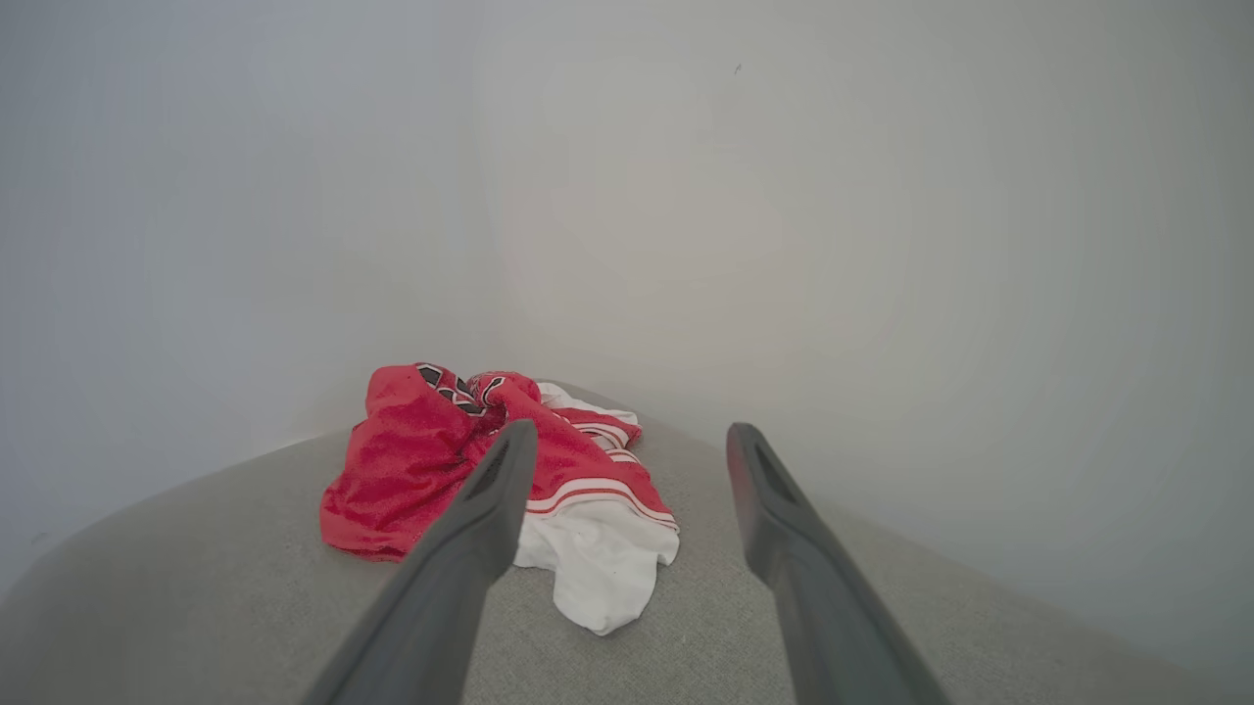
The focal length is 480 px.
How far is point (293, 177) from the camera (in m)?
0.747
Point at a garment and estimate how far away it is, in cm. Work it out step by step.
Location: (432, 461)
Edge pixels: (350, 435), (679, 542)
Span in pixels = sqrt((679 - 350)^2 + (542 - 435)^2) = 346 px
Actual span ≈ 24.7 cm
Distance = focal length * actual span / span in pixels = 480 * 24.7 / 346 = 34.3 cm
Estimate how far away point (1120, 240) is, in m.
0.310
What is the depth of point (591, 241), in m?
0.657
